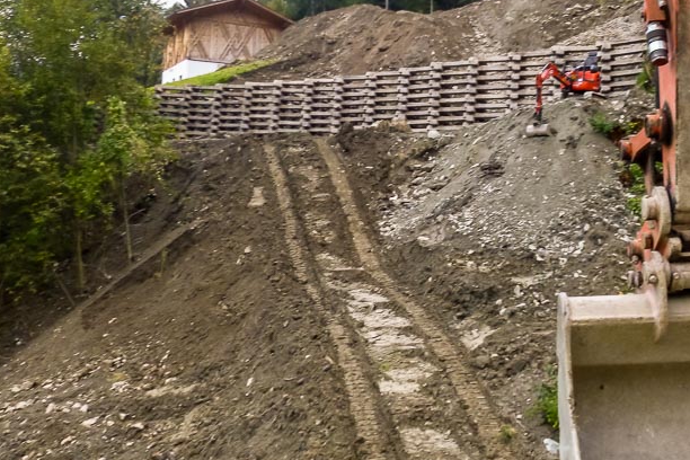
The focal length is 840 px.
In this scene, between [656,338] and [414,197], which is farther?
[414,197]

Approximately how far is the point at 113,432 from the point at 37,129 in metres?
7.94

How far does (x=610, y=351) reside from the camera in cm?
480

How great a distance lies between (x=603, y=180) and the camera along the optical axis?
37.4 feet

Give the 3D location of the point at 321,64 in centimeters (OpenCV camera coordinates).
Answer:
(-78, -568, 2895)

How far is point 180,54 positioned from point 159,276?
2533 cm

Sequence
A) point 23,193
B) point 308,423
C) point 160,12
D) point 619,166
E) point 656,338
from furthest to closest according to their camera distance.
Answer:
point 160,12
point 23,193
point 619,166
point 308,423
point 656,338

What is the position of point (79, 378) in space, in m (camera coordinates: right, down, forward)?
(-3.49, 1.95, 11.46)

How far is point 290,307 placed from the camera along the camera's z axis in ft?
33.9

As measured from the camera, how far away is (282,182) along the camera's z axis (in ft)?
53.4

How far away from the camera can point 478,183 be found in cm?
1309

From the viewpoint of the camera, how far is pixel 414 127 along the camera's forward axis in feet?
59.7

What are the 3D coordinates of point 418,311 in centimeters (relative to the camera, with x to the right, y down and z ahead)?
(89, 98, 1004)

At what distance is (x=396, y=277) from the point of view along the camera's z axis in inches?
458

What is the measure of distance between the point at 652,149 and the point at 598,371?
1349 millimetres

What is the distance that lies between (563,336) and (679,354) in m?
0.68

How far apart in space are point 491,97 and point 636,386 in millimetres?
13035

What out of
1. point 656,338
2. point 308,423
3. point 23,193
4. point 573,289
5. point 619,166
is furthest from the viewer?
point 23,193

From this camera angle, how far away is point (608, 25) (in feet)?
81.8

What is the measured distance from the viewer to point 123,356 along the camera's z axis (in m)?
11.6

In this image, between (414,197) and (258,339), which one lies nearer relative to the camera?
(258,339)

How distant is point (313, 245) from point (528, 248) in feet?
12.9

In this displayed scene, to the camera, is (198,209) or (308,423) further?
(198,209)
